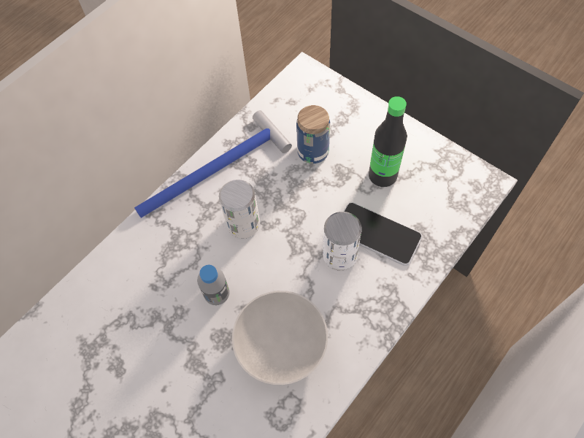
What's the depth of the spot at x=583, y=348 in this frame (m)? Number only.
0.898
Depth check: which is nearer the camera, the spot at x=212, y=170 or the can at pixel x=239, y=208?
can at pixel x=239, y=208
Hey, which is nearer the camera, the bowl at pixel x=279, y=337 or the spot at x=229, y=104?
bowl at pixel x=279, y=337
